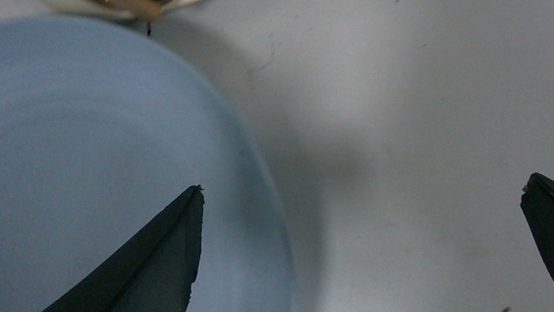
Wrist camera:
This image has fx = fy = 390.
Where does the light blue plate near (112,125) sit laterally compared with the fingertips?
left: 10.4 cm
find the forward offset of the light blue plate near (112,125) from the fingertips along the approach axis
7.8 cm
